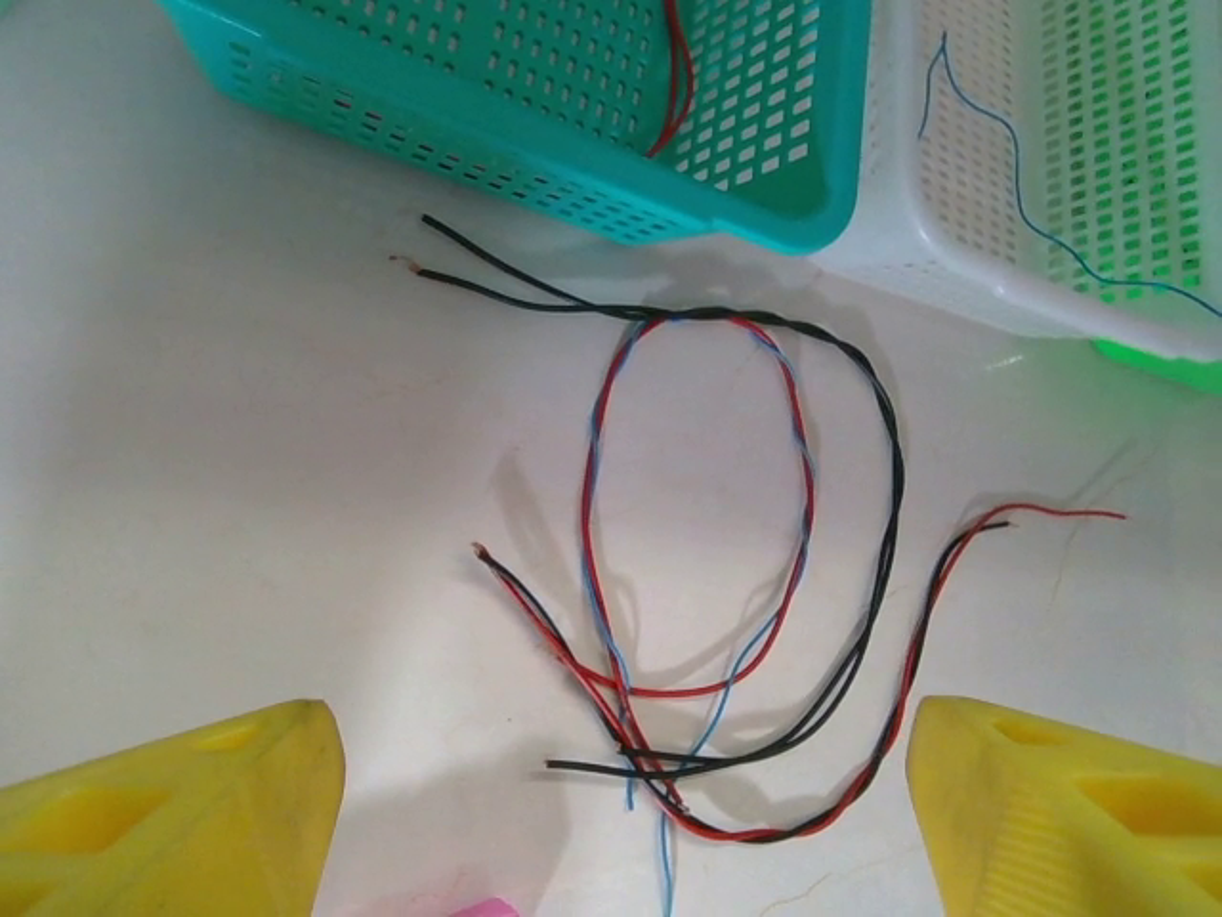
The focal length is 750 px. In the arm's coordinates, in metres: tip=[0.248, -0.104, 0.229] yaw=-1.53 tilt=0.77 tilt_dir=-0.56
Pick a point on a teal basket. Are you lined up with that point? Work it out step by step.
Teal basket: at (573, 157)
Going straight down, the gripper lands at: (348, 636)
Gap right in the picture ≈ 0.042 m
Gap up in the picture ≈ 0.146 m
Picture right, in the arm's axes = (cos(yaw), sin(yaw)) = (cos(-1.53), sin(-1.53)) = (0.041, -0.999)
Picture up, in the arm's axes = (-sin(yaw), cos(yaw)) = (0.999, 0.041)
Move = gap right × picture right + gap up × picture up = 0.042 × (0.041, -0.999) + 0.146 × (0.999, 0.041) = (0.148, -0.036) m
Goal = tip + move = (0.248, -0.104) + (0.148, -0.036) = (0.396, -0.140) m
Length of the move = √(0.148² + (-0.036)²) = 0.152 m
Lined up (within 0.02 m)? 0.152 ≥ 0.02, so no
